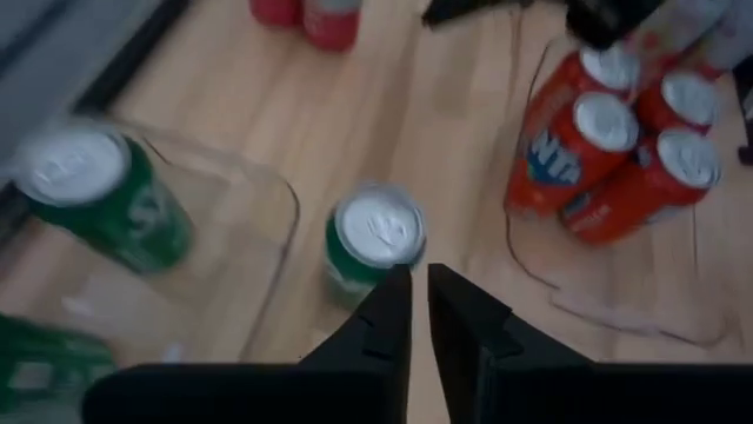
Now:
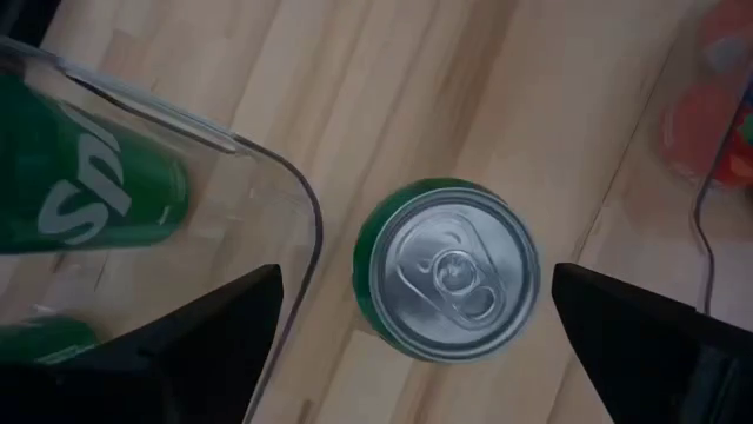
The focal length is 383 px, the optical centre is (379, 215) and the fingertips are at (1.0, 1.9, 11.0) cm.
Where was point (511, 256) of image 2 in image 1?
[410, 221]
